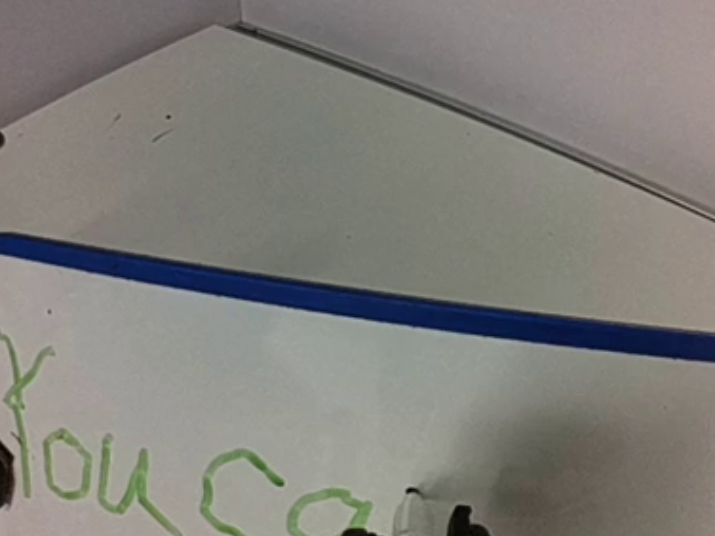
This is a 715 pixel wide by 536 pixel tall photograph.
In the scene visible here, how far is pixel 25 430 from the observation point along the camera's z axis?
0.164 metres

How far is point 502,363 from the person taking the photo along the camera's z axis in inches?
5.17

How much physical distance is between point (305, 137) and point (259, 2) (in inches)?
10.81

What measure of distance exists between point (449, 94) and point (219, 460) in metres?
0.524

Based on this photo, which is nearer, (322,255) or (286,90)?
(322,255)

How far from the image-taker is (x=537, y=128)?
0.566 metres

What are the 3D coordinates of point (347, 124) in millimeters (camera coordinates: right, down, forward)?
(-10, -124, 558)

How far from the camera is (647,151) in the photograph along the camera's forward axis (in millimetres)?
504

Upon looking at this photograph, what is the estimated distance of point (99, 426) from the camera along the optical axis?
157mm

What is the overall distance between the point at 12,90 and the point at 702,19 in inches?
24.23

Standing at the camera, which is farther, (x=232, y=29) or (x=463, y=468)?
(x=232, y=29)

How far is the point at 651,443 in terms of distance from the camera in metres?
0.126

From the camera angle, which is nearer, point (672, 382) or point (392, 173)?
point (672, 382)

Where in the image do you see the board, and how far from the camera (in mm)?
(710,434), 123 mm

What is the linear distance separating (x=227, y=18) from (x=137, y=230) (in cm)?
39.1

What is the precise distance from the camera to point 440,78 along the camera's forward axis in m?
0.610

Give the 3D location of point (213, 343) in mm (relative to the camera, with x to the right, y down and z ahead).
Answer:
(-32, 17, 146)

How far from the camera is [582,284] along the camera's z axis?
0.413 metres
